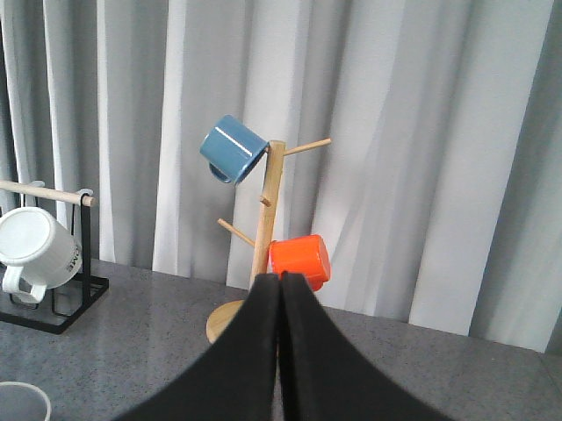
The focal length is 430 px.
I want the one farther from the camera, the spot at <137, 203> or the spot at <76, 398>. The spot at <137, 203>.
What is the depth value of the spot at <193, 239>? About 77.2 cm.
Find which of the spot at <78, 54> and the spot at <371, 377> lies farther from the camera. The spot at <78, 54>.
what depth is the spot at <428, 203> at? About 66.7 cm.
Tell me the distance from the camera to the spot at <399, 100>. About 60.5 cm.
